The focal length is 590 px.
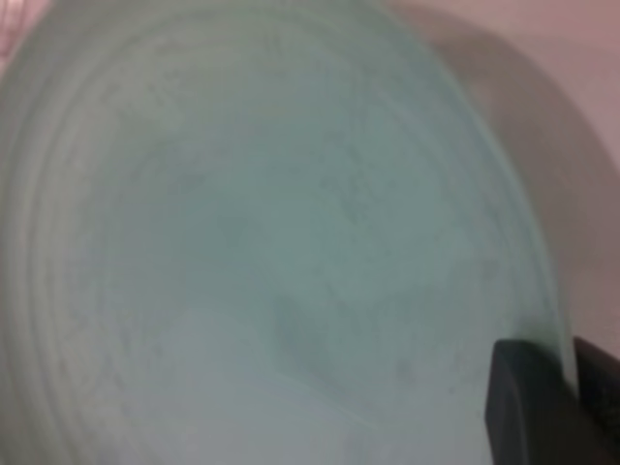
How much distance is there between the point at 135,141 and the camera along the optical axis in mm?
186

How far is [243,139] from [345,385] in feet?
0.24

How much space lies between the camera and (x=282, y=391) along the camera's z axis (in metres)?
0.17

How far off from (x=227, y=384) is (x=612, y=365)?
10.7 centimetres

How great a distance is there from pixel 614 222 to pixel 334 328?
76mm

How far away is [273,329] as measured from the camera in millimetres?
169

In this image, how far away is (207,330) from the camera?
0.18 metres

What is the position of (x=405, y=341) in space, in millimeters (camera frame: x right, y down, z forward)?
(25, 26, 147)

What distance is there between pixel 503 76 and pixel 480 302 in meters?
0.07

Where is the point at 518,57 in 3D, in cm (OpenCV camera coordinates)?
(5.9, -4.9, 16.3)

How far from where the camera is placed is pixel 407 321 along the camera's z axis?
14.7cm

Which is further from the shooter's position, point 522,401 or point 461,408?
point 461,408

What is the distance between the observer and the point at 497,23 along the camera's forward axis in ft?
0.55

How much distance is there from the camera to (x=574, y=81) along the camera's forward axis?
0.509ft

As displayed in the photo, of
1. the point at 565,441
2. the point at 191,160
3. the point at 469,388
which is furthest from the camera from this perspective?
the point at 191,160

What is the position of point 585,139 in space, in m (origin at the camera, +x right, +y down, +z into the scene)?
(0.073, -0.026, 0.154)

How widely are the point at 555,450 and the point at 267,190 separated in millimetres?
103

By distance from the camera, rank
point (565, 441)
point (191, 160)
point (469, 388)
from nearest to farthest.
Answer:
point (565, 441), point (469, 388), point (191, 160)

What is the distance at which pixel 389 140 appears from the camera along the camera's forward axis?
14.6cm

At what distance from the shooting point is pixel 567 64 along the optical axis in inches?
6.15

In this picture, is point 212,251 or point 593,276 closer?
point 593,276

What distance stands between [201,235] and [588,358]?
111 millimetres

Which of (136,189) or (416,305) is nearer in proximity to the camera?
(416,305)
